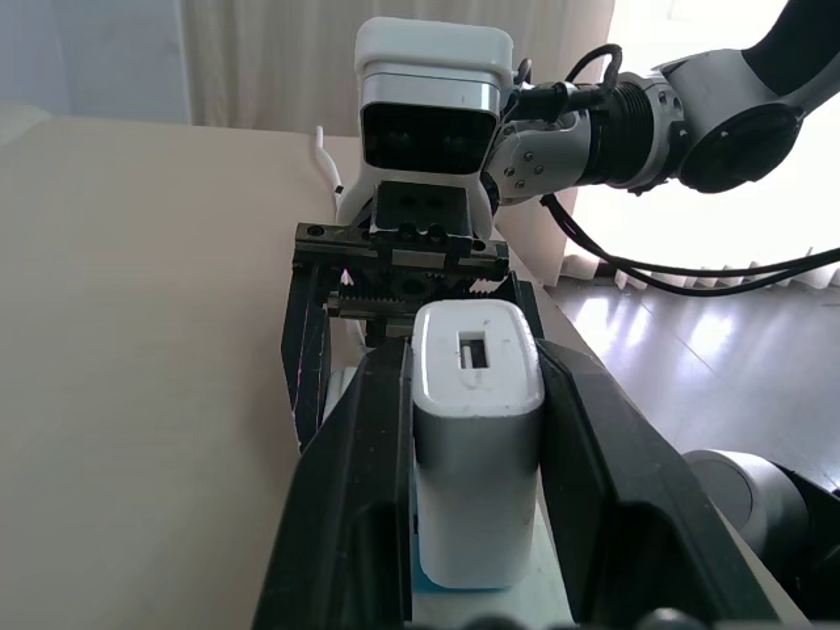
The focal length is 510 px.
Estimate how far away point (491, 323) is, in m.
0.10
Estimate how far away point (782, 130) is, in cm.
27.1
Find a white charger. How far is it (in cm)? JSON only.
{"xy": [475, 432], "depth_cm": 8.3}
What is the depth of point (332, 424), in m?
0.07
